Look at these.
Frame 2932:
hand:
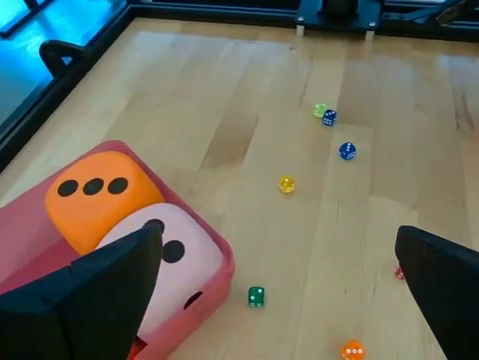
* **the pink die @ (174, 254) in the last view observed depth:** 23.9 centimeters.
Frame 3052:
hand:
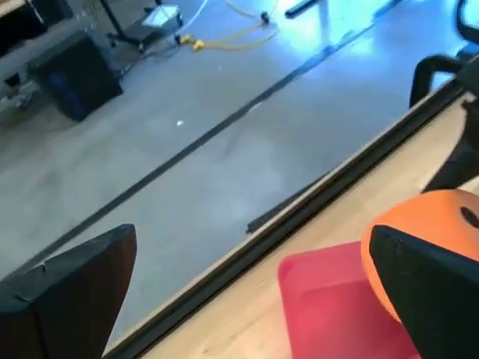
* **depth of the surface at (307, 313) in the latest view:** 34.6 centimeters.
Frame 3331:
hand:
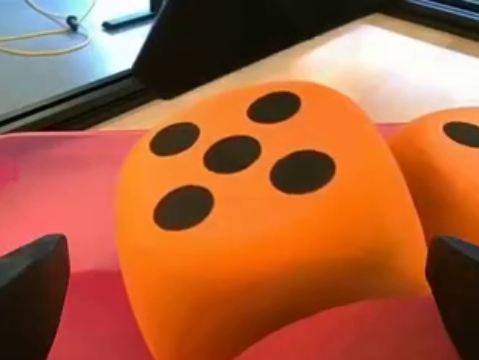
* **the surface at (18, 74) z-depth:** 198.0 centimeters.
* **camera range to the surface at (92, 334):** 20.0 centimeters.
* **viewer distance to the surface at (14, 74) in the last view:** 197.7 centimeters.
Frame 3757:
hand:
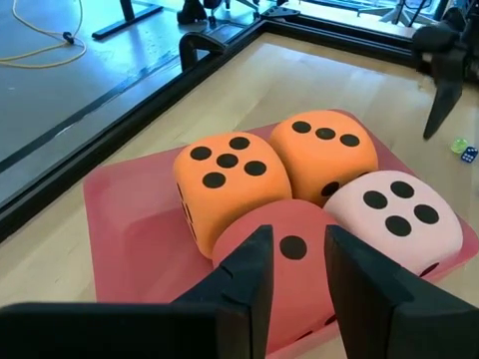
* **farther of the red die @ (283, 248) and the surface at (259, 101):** The surface at (259, 101).
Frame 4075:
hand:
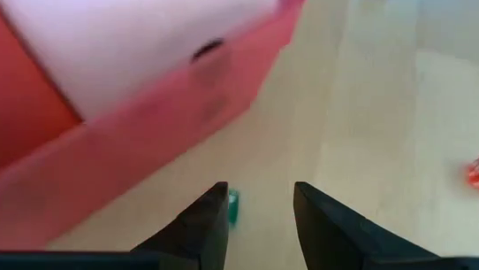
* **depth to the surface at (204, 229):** 6.7 centimeters.
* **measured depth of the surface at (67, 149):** 8.1 centimeters.
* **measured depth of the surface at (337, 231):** 6.9 centimeters.
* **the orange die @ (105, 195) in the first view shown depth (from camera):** 27.4 centimeters.
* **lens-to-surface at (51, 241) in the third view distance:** 9.8 centimeters.
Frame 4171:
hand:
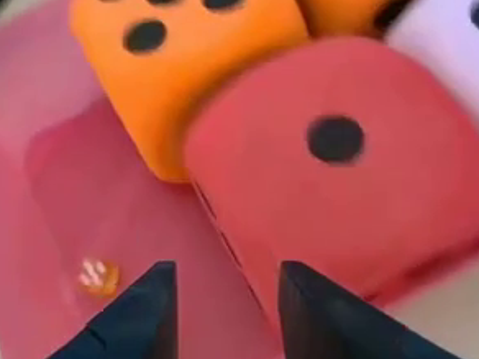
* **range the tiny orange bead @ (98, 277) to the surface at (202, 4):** 13.0 centimeters.
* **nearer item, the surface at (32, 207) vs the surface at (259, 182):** The surface at (259, 182).
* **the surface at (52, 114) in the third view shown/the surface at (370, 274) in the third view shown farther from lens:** The surface at (52, 114) in the third view shown.
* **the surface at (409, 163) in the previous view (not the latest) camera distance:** 17.3 centimeters.
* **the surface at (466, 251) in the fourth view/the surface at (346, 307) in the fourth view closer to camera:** The surface at (346, 307) in the fourth view.
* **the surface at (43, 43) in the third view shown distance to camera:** 224.0 centimeters.
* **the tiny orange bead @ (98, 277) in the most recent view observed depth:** 24.2 centimeters.
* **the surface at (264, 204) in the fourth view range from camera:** 24.2 centimeters.
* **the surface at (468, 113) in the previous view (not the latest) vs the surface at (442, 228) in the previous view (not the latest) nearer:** The surface at (442, 228) in the previous view (not the latest).
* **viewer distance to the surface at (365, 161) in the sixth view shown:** 17.2 centimeters.
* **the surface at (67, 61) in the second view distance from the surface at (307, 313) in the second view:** 235.8 centimeters.
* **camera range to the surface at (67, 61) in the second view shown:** 211.5 centimeters.
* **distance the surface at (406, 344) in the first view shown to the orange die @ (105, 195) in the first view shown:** 28.2 centimeters.
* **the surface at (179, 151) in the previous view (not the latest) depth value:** 15.4 centimeters.
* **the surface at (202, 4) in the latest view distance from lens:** 20.1 centimeters.
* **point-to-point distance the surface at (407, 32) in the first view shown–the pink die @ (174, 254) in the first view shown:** 50.1 centimeters.
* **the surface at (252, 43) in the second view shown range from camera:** 237.9 centimeters.
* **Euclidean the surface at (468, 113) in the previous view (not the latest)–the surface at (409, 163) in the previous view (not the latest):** 6.5 centimeters.
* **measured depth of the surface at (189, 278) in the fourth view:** 27.8 centimeters.
